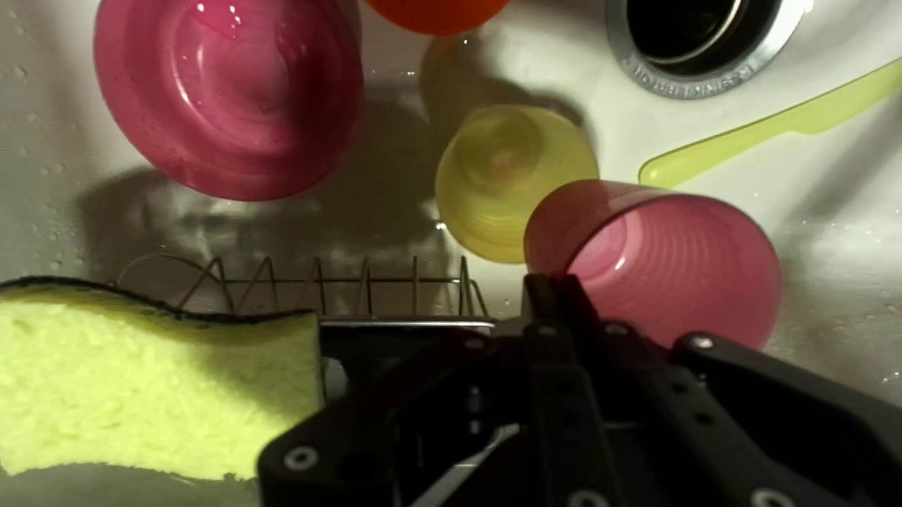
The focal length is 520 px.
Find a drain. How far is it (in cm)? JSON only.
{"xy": [695, 85], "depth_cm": 30.8}
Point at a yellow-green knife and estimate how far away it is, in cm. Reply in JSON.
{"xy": [760, 133], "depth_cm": 31.9}
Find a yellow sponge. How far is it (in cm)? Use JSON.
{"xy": [161, 386], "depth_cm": 17.4}
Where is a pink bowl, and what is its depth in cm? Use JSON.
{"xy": [226, 141], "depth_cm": 29.4}
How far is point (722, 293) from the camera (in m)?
0.191
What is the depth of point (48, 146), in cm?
23.7
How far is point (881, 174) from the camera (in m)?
0.331
